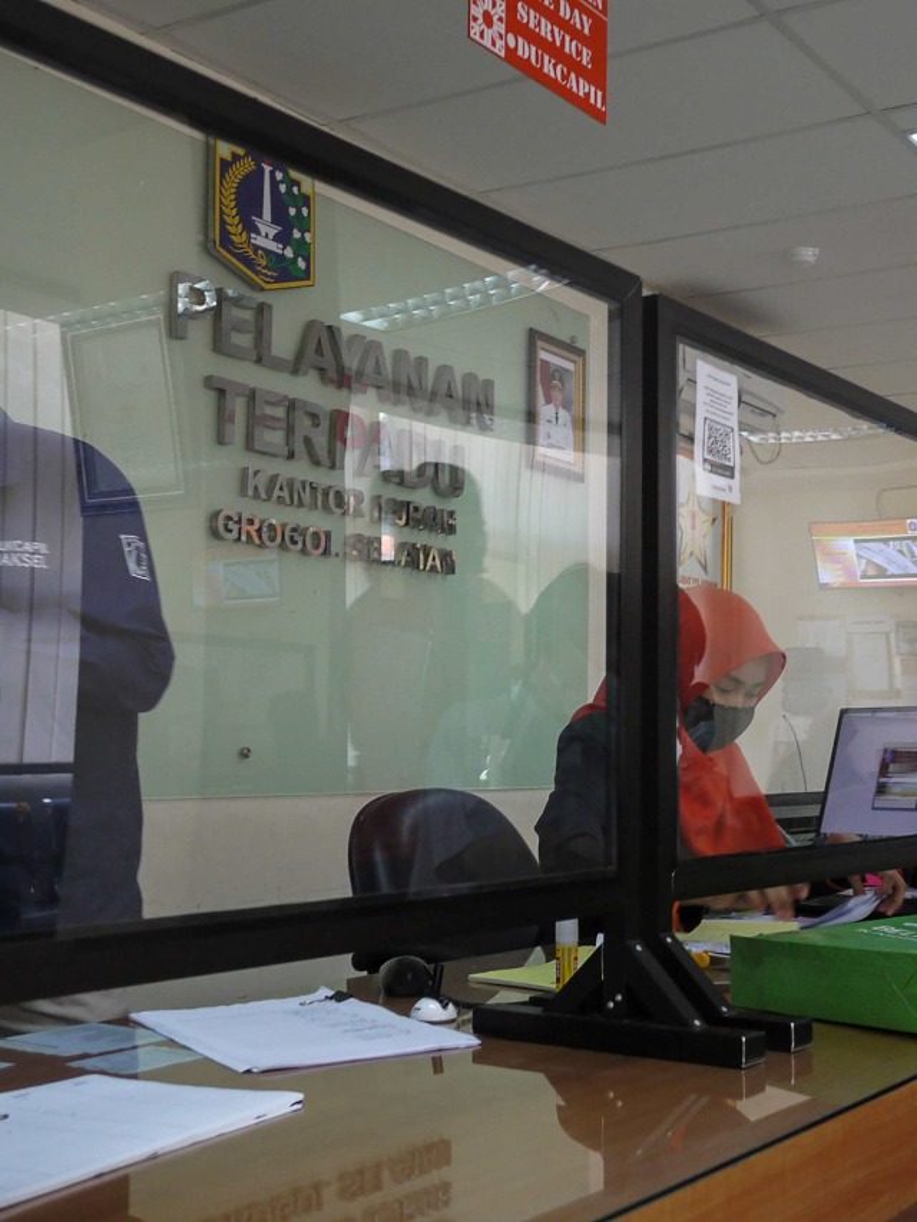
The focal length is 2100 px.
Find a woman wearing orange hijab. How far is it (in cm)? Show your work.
Position in the image: (705, 754)
Edge pixels: (602, 863), (748, 605)
Size in pixels = √((748 − 602)² + (863 − 605)²) = 296 px
Actual size ≈ 65.0 cm
Distance = focal length × actual size / size in pixels = 2100 × 65.0 / 296 = 461.1 cm
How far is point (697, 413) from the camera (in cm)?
462.3
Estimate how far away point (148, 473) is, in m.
3.446
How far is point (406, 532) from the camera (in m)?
3.921
